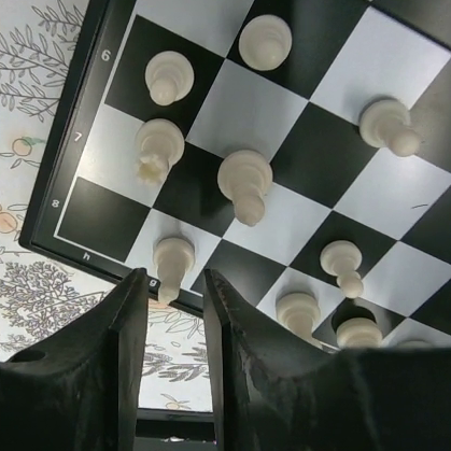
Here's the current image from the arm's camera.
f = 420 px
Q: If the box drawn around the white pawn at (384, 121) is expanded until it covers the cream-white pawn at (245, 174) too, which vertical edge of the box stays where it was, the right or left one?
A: right
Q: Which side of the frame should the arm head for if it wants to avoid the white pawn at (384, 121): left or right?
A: left
